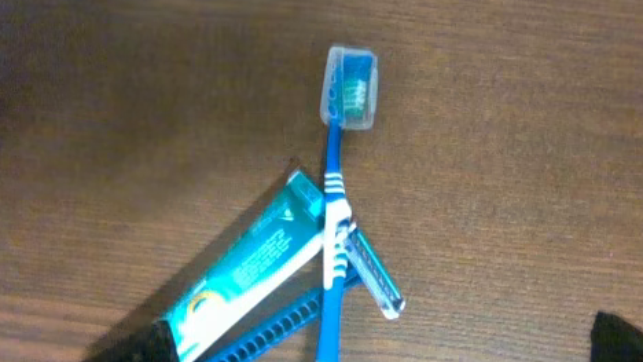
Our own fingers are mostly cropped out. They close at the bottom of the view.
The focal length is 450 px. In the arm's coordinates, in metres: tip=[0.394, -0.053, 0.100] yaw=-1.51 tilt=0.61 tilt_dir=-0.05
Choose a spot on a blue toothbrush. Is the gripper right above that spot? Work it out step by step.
Blue toothbrush: pixel (331, 211)
Spot straight below the gripper: (348, 300)
Error right in the image ≈ -0.009 m
Error up in the image ≈ 0.040 m
Image right, in the arm's axes = (cos(yaw), sin(yaw)) = (cos(-1.51), sin(-1.51)) = (0.061, -0.998)
Image up, in the arm's axes = (-sin(yaw), cos(yaw)) = (0.998, 0.061)
Move = error right × image right + error up × image up = -0.009 × (0.061, -0.998) + 0.040 × (0.998, 0.061) = (0.039, 0.011) m
Target = tip + move = (0.394, -0.053) + (0.039, 0.011) = (0.433, -0.042) m
Distance to move = √(0.039² + 0.011²) = 0.041 m
Lined up (within 0.02 m)? 0.041 ≥ 0.02, so no
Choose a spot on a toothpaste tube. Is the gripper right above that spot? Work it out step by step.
Toothpaste tube: pixel (250, 270)
Spot straight below the gripper: (348, 300)
Error right in the image ≈ -0.042 m
Error up in the image ≈ 0.014 m
Image right, in the arm's axes = (cos(yaw), sin(yaw)) = (cos(-1.51), sin(-1.51)) = (0.061, -0.998)
Image up, in the arm's axes = (-sin(yaw), cos(yaw)) = (0.998, 0.061)
Move = error right × image right + error up × image up = -0.042 × (0.061, -0.998) + 0.014 × (0.998, 0.061) = (0.011, 0.043) m
Target = tip + move = (0.394, -0.053) + (0.011, 0.043) = (0.405, -0.010) m
Distance to move = √(0.011² + 0.043²) = 0.044 m
Lined up (within 0.02 m)? 0.044 ≥ 0.02, so no
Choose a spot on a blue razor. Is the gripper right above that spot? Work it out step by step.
Blue razor: pixel (374, 273)
Spot straight below the gripper: (348, 300)
Error right in the image ≈ 0.011 m
Error up in the image ≈ 0.013 m
Image right, in the arm's axes = (cos(yaw), sin(yaw)) = (cos(-1.51), sin(-1.51)) = (0.061, -0.998)
Image up, in the arm's axes = (-sin(yaw), cos(yaw)) = (0.998, 0.061)
Move = error right × image right + error up × image up = 0.011 × (0.061, -0.998) + 0.013 × (0.998, 0.061) = (0.014, -0.010) m
Target = tip + move = (0.394, -0.053) + (0.014, -0.010) = (0.408, -0.063) m
Distance to move = √(0.014² + (-0.010)²) = 0.017 m
Lined up (within 0.02 m)? 0.017 < 0.02, so yes
